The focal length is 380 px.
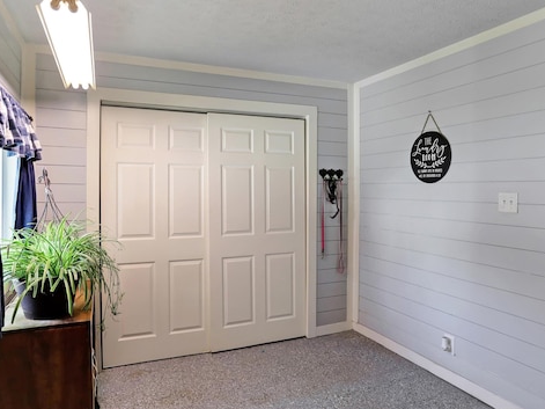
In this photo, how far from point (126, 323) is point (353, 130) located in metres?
2.60

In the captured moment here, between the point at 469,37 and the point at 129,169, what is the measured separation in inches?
103

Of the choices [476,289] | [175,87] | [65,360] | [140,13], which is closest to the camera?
[65,360]

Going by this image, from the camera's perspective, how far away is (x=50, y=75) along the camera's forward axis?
2.65 m

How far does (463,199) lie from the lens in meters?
2.60

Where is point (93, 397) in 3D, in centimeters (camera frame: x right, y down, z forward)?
(-77, 82, 164)

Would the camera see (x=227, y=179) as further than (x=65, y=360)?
Yes

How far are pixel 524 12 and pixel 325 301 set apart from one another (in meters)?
2.65

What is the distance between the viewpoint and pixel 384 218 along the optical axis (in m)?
3.30

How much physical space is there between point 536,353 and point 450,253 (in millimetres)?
749

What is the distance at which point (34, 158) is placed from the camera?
2187 mm

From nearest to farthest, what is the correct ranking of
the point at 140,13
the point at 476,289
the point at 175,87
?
the point at 140,13, the point at 476,289, the point at 175,87

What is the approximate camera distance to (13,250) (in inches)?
63.8

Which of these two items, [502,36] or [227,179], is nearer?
[502,36]

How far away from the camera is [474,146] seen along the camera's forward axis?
8.23 ft

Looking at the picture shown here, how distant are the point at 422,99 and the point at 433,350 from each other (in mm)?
1884

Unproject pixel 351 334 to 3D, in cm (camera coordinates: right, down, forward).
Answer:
(73, 121, 361)

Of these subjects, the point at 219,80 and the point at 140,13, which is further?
the point at 219,80

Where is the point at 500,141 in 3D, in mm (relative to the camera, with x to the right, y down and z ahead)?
(1404, -387, 2352)

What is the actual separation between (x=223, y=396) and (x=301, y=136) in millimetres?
2198

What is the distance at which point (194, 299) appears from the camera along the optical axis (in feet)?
10.5

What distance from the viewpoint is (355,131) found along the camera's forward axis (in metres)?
3.60

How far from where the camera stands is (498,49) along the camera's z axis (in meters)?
2.35
